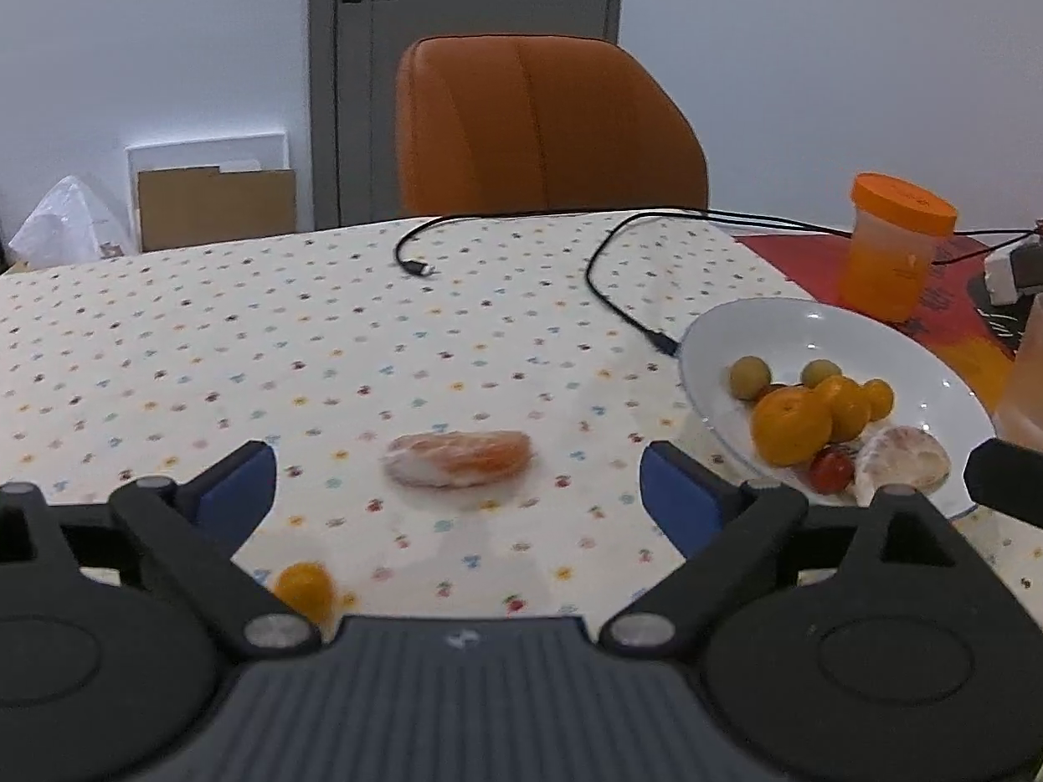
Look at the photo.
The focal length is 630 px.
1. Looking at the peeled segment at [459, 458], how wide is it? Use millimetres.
It measures about 27 mm.
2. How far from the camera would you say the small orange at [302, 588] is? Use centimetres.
Roughly 21.1 cm.
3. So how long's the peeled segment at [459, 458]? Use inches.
It comes to about 2.8 in.
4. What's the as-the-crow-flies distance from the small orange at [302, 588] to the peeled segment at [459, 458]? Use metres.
It comes to 0.097 m.
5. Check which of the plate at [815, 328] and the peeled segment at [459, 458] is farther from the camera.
That's the plate.
